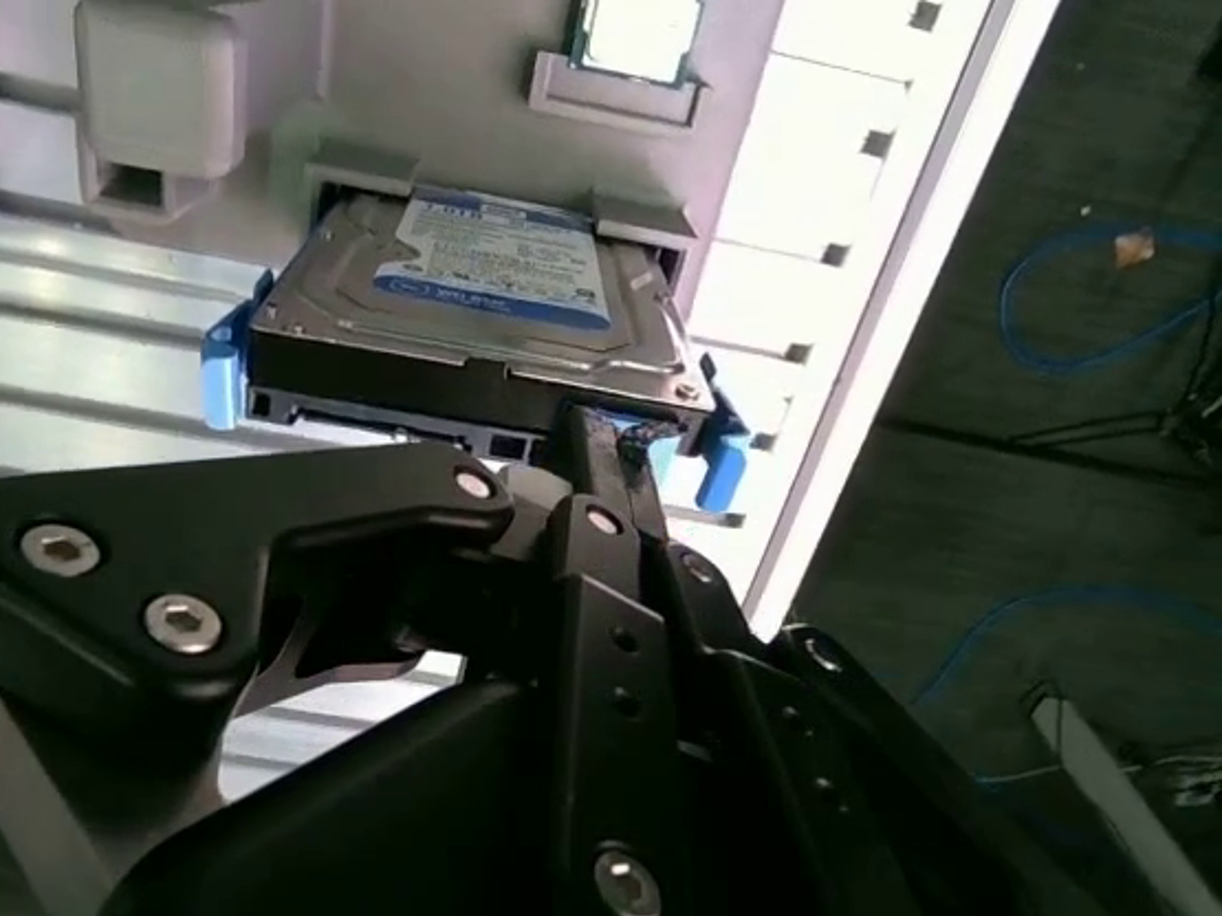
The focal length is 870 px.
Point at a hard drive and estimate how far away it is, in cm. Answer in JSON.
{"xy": [441, 313], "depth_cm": 20.0}
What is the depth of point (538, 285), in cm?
22.8
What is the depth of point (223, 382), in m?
0.175
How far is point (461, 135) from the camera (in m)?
0.296
